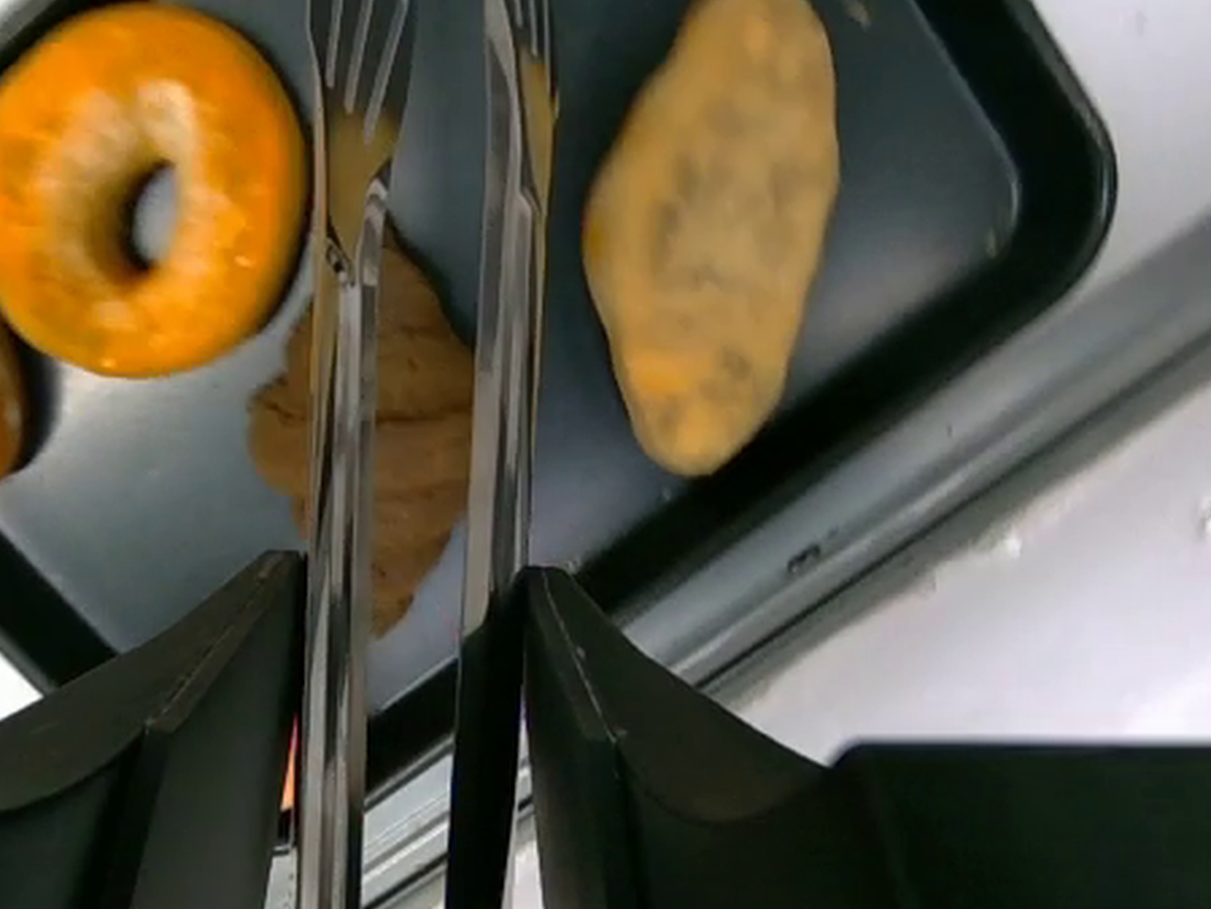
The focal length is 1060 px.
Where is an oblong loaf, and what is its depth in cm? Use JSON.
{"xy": [716, 211], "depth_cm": 27.3}
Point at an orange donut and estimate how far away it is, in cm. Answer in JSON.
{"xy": [141, 184], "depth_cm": 30.1}
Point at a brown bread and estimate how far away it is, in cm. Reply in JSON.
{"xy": [419, 432], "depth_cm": 27.6}
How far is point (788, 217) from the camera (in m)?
0.28
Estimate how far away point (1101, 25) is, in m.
0.30
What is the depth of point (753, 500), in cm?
31.6
